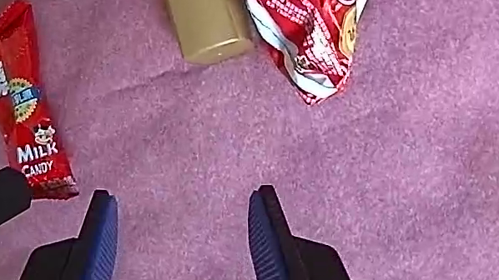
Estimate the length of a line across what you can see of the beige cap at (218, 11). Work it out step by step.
True span ≈ 3.1 cm
Endpoints: (174, 26), (243, 3)
Apparent span = √((243 - 174)² + (26 - 3)²) = 73 px
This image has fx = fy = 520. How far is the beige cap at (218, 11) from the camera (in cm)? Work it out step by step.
Depth = focal length · true span / apparent span = 520 · 3.1 / 73 = 22.1 cm
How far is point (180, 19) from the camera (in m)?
0.219
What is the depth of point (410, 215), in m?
0.194
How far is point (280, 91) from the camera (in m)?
0.223
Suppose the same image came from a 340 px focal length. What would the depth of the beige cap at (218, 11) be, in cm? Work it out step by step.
Depth = focal length · true span / apparent span = 340 · 3.1 / 73 = 14.4 cm
